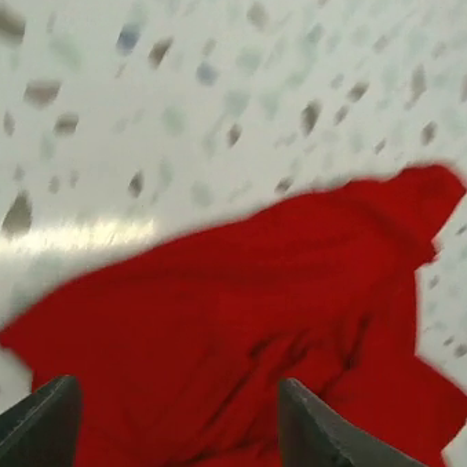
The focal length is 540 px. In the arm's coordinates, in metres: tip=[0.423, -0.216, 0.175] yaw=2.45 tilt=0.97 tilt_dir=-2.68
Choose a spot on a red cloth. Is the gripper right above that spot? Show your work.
Red cloth: at (179, 338)
Where the gripper would land: (36, 346)
Offset right in the picture ≈ 0.084 m
Offset up in the picture ≈ 0.002 m
Picture right, in the arm's axes = (cos(yaw), sin(yaw)) = (cos(2.45), sin(2.45)) = (-0.770, 0.638)
Picture up, in the arm's axes = (-sin(yaw), cos(yaw)) = (-0.638, -0.770)
Move = offset right * picture right + offset up * picture up = 0.084 * (-0.770, 0.638) + 0.002 * (-0.638, -0.770) = (-0.066, 0.052) m
Goal = tip + move = (0.423, -0.216) + (-0.066, 0.052) = (0.357, -0.164) m
Distance to move = sqrt((-0.066)^2 + 0.052^2) = 0.084 m
Lined up (within 0.02 m)? 0.084 >= 0.02, so no
